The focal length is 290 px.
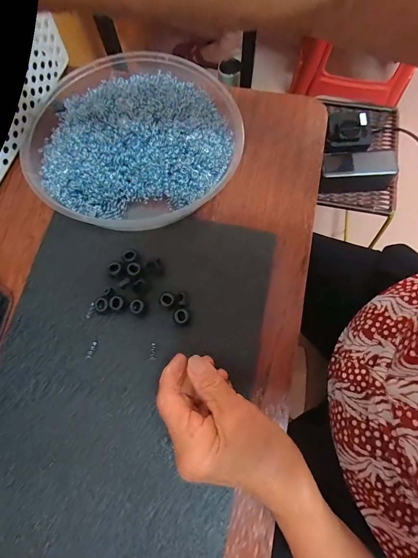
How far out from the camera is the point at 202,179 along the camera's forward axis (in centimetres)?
31.3

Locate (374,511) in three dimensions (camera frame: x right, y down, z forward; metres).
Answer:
(0.171, 0.240, 0.304)

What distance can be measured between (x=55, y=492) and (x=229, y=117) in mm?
405

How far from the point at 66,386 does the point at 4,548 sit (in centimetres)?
13.1

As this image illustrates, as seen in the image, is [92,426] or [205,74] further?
[205,74]

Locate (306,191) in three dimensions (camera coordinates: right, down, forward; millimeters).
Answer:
(114, -102, 342)

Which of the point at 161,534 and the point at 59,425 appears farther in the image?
the point at 59,425

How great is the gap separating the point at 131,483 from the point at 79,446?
0.186ft

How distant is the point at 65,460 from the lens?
261 mm

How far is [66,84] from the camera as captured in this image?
0.357 metres

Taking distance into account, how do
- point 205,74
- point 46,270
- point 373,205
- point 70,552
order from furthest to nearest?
point 373,205 > point 205,74 > point 46,270 > point 70,552

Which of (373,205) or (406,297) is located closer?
(406,297)

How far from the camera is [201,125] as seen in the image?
12.58 inches

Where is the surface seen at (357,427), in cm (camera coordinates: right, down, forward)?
(15.6, 15.5, 30.9)

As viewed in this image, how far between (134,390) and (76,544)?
123 millimetres

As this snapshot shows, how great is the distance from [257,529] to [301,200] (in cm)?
32.5

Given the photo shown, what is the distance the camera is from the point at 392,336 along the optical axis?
307 millimetres

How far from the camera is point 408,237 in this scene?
0.761 metres

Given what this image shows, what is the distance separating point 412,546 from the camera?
0.923ft

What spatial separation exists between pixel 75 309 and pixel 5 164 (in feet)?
0.667

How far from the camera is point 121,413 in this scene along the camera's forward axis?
26.9 centimetres

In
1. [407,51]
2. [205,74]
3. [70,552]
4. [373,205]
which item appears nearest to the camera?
[407,51]

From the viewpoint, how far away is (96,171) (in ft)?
1.031
